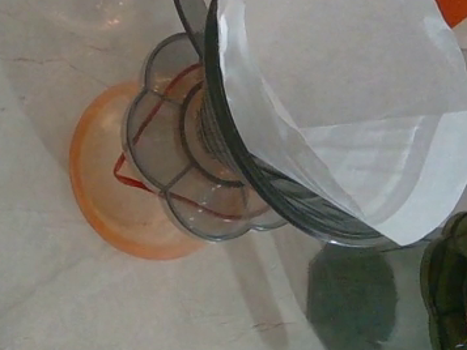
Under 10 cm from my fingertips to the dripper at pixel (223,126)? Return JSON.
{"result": true}
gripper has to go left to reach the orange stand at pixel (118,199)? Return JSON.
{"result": true}
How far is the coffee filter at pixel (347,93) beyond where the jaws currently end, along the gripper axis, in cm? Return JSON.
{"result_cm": 11.5}
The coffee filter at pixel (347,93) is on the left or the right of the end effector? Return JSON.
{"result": "right"}
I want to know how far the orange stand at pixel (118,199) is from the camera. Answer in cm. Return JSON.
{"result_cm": 28.5}
